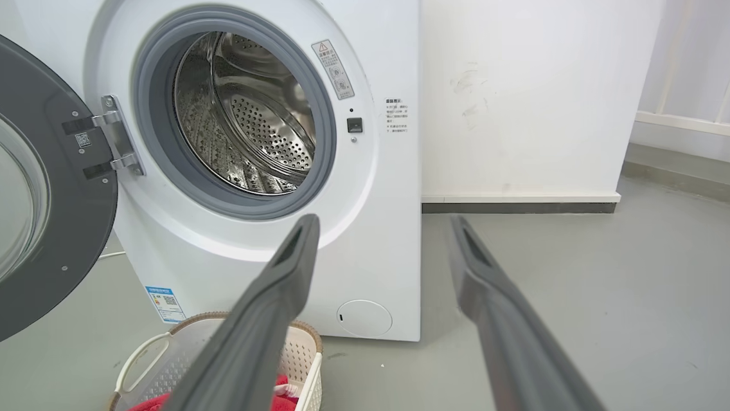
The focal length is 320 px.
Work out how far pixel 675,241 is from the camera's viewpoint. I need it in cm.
89.2 cm

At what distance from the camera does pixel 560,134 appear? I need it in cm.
97.2 cm

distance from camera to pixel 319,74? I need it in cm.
45.6 cm

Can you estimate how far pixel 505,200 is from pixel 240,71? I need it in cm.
91.7 cm

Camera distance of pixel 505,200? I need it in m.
1.099 m

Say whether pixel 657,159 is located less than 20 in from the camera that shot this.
no

